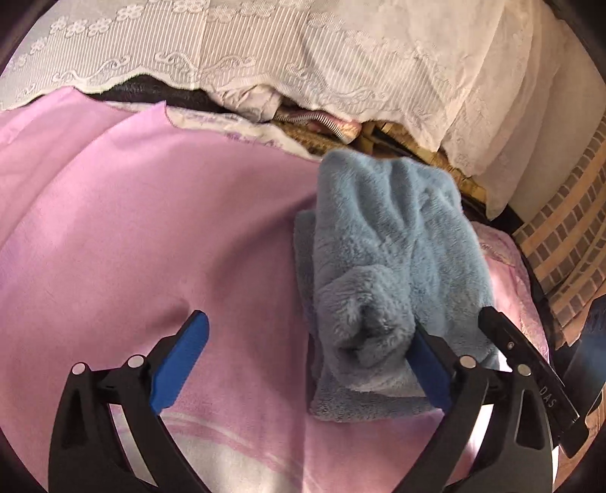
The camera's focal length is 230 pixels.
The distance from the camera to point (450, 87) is 27.1 centimetres.
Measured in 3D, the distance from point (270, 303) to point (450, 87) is 44.4 centimetres.
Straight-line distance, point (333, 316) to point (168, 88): 42.3 centimetres.
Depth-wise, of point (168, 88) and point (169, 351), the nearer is point (169, 351).
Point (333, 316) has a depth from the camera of 9.2 centimetres.
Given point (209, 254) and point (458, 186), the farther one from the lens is point (458, 186).
